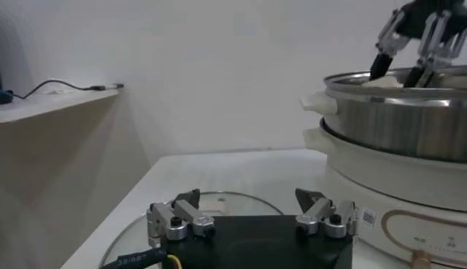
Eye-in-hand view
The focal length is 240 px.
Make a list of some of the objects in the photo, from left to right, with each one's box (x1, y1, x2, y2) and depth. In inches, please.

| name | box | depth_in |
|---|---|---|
| stainless steel steamer pot | [302, 67, 467, 163] | 9.1 |
| white electric cooker | [304, 121, 467, 268] | 10.5 |
| white food item | [362, 76, 403, 88] | 12.4 |

